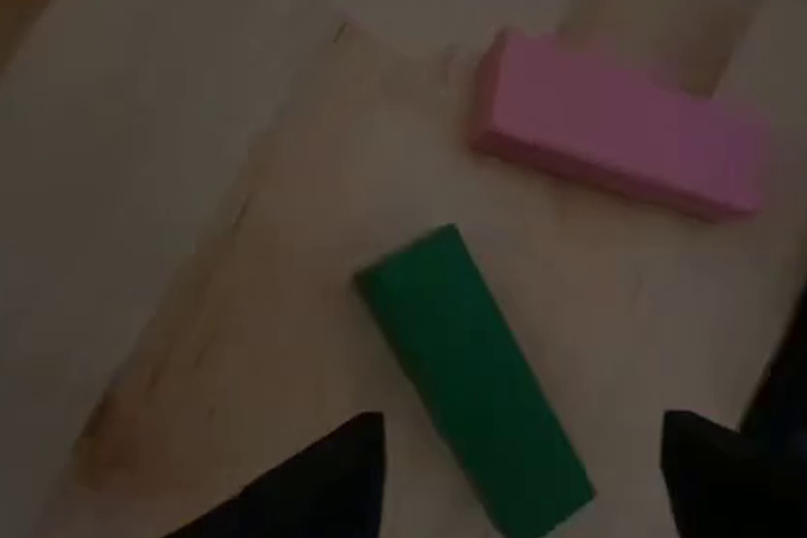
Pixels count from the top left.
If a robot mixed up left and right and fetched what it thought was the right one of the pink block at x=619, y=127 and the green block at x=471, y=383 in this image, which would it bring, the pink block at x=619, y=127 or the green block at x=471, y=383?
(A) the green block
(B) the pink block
(A)
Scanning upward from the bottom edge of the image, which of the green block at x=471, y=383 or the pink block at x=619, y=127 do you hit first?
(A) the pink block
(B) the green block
(B)
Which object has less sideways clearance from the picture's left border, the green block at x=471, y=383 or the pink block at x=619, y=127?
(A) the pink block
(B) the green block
(B)
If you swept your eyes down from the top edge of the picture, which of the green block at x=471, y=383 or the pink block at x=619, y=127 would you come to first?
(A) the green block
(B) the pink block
(B)
